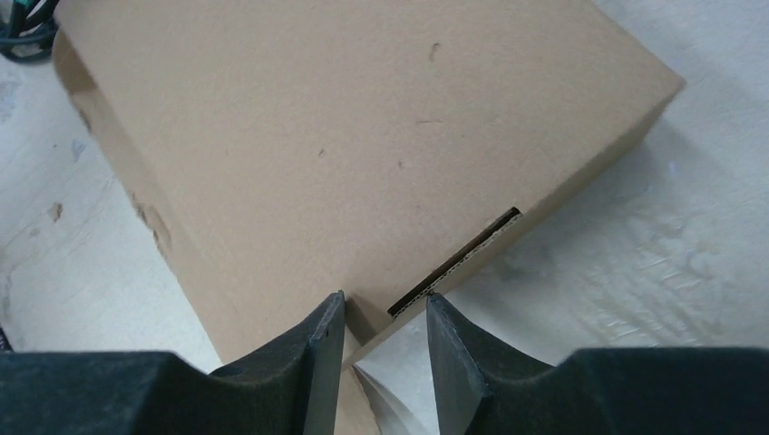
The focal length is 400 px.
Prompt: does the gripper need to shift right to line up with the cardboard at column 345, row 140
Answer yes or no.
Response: No.

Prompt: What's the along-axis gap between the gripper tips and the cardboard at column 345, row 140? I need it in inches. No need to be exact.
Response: ~2 inches.

